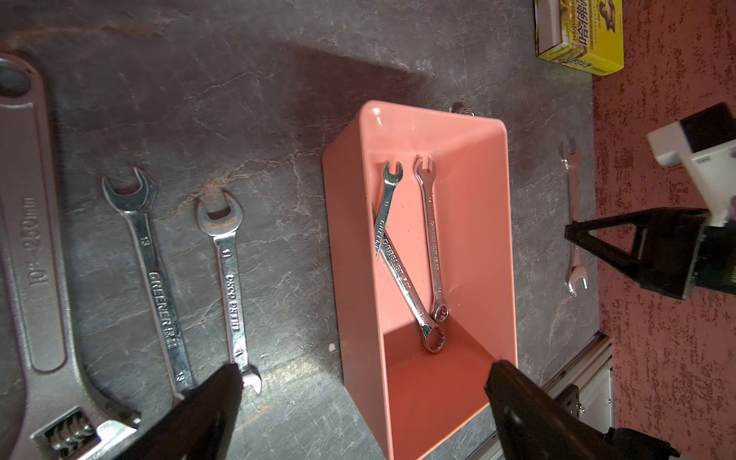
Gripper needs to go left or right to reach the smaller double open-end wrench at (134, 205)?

left

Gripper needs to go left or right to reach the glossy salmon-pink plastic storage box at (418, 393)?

right

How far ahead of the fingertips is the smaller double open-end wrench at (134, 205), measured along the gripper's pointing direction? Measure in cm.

approximately 8.8 cm

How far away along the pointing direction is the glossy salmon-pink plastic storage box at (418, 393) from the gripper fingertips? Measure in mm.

approximately 90 mm

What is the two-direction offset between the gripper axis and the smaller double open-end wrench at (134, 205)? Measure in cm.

left 14.5 cm, then up 2.7 cm

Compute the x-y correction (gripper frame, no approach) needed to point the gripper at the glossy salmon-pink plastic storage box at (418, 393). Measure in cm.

right 5.0 cm, then down 15.5 cm

